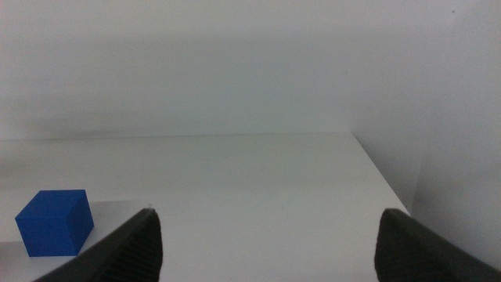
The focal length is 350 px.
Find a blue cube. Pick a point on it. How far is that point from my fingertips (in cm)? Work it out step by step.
Where the fingertips would meet: at (267, 238), depth ≈ 11.9 cm
Blue cube: at (54, 223), depth ≈ 35.2 cm
Forward = object depth − fingertip depth = 35.2 − 11.9 = 23.3 cm
Right of the fingertips ≈ -19.6 cm
Down from the fingertips ≈ 4.8 cm
Straight-line distance = √(forward² + right² + down²) = √(23.3² + (-19.6)² + 4.8²) = 30.8 cm
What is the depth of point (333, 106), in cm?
65.5
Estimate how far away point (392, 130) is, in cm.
68.2
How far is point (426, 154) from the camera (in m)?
0.69
